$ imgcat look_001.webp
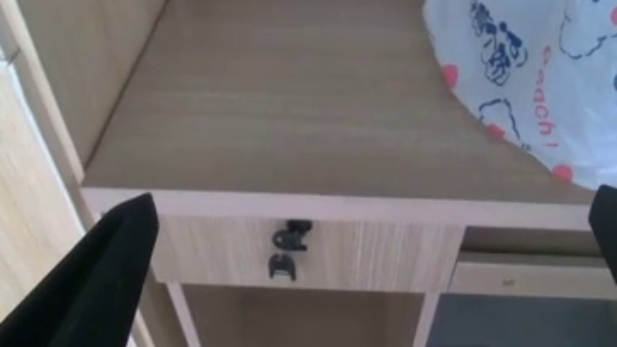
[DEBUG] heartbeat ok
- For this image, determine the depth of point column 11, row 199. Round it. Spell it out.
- Forty-eight centimetres.
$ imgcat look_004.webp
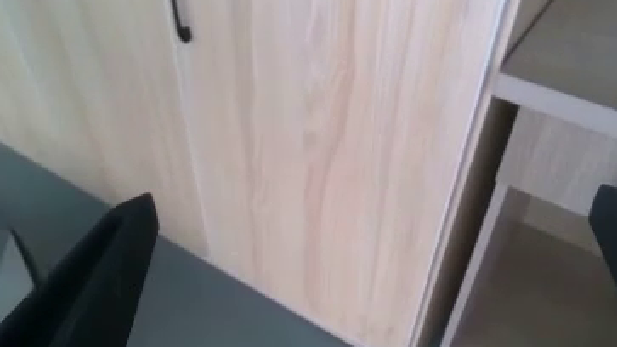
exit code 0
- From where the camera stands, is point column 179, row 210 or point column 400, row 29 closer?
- Point column 400, row 29.
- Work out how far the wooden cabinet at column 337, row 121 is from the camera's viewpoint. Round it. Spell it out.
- Seventy-three centimetres.
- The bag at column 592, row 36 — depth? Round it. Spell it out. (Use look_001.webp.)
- Thirty-eight centimetres.
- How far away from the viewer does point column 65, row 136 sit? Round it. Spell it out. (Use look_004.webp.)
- One hundred sixteen centimetres.
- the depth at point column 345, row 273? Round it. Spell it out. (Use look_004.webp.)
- Ninety-one centimetres.
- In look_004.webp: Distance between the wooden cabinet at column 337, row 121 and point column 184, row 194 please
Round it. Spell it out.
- Forty-two centimetres.
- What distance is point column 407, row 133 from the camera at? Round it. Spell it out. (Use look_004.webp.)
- Sixty-nine centimetres.
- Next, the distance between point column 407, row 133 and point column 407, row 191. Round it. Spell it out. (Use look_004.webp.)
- Nine centimetres.
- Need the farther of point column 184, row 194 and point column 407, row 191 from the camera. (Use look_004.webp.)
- Point column 184, row 194.
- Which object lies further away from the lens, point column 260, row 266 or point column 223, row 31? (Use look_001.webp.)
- Point column 223, row 31.
